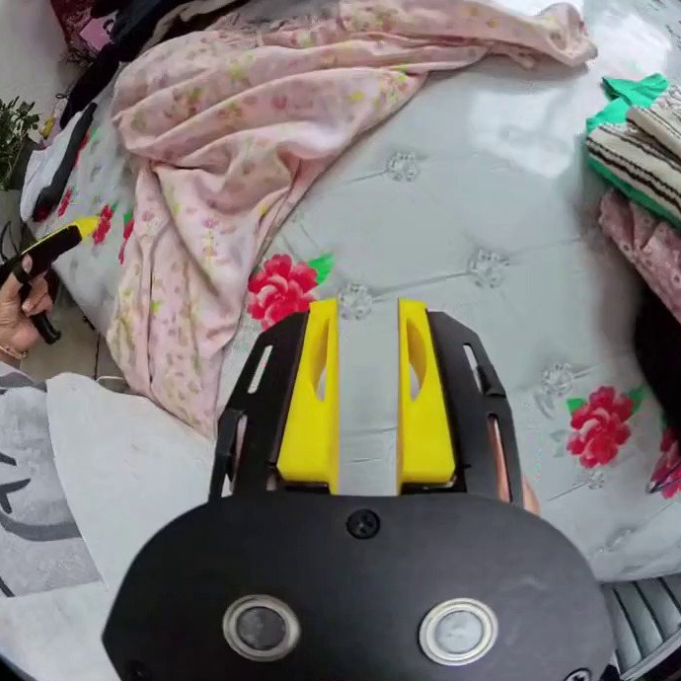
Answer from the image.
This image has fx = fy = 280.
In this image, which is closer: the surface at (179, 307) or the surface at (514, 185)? surface at (514, 185)
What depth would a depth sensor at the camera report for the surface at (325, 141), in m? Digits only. 0.215
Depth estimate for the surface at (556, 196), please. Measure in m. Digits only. 0.180
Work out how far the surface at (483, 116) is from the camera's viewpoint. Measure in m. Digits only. 0.191
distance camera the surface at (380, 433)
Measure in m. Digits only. 0.235
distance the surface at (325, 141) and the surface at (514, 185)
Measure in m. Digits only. 0.179
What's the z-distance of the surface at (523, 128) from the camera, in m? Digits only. 0.181
